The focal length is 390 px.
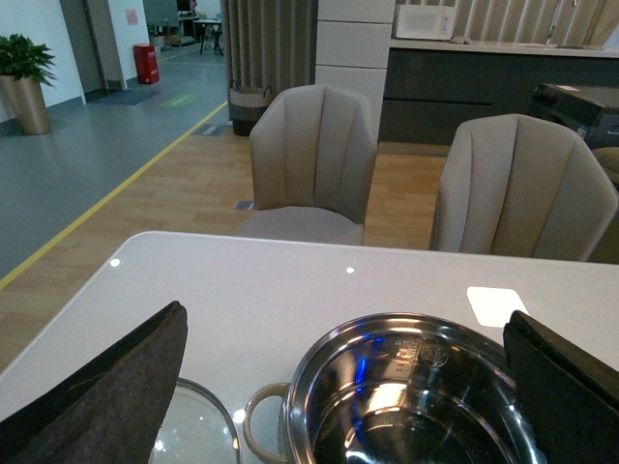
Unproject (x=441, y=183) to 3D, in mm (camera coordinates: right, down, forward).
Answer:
(381, -157, 1107)

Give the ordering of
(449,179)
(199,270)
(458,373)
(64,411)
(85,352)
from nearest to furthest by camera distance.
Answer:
(64,411) → (458,373) → (85,352) → (199,270) → (449,179)

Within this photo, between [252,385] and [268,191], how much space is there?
43.45 inches

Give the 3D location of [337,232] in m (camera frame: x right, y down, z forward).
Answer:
(0.103, -0.019, 1.412)

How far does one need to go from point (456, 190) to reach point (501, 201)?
6.73 inches

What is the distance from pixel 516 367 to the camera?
0.094 meters

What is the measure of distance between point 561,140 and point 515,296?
65.6cm

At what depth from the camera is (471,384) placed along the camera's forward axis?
39.0 centimetres

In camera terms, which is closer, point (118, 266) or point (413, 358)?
point (413, 358)

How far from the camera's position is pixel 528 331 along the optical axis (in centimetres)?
9.1

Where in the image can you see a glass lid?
[198, 425]

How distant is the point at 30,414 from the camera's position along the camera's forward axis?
2.44 inches

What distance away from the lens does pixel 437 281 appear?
701mm

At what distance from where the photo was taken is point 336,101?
1.331 metres

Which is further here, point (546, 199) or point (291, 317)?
point (546, 199)

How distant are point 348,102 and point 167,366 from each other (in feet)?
4.360

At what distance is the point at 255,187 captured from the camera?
1516 mm

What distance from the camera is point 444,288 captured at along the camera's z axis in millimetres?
685
